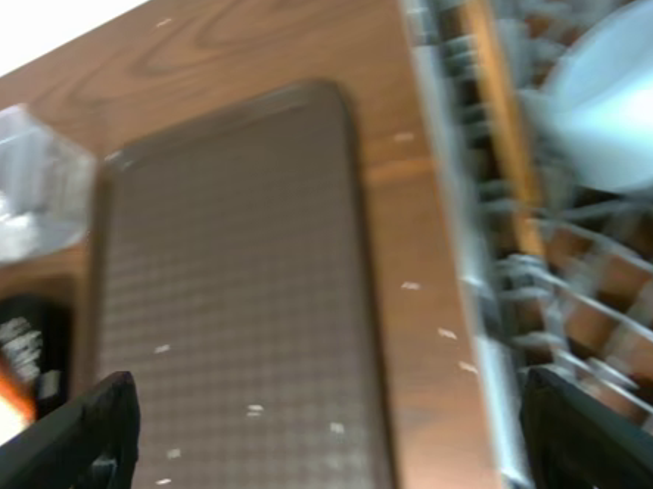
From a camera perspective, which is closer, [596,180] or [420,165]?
[596,180]

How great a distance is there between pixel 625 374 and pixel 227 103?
1.391ft

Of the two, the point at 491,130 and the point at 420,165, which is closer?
the point at 491,130

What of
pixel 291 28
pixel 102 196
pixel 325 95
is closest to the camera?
pixel 325 95

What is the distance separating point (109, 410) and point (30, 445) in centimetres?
1.6

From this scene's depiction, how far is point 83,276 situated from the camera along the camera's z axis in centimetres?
51.5

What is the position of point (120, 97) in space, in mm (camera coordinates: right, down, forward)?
(-250, -178, 577)

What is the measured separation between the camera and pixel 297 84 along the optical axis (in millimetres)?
466

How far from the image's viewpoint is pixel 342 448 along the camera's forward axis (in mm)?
355

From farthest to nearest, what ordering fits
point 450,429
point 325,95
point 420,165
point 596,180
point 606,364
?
point 325,95, point 420,165, point 450,429, point 606,364, point 596,180

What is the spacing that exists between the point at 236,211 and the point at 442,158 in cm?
23.4

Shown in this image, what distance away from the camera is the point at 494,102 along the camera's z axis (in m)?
0.358

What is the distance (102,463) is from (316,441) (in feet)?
1.015

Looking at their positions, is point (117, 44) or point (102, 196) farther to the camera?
point (117, 44)

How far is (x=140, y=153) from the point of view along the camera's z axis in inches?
20.85

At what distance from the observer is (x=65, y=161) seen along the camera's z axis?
0.519 meters

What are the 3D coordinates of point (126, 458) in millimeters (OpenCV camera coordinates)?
(-36, 38, 86)

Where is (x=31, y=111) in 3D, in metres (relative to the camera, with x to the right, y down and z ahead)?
(-0.401, -0.182, 0.646)

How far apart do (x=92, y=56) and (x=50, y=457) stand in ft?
2.234

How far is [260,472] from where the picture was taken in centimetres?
37.5

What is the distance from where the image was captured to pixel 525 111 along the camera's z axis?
1.162 feet

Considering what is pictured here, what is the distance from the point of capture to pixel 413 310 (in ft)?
1.199

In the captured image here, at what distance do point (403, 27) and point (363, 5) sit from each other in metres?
0.055
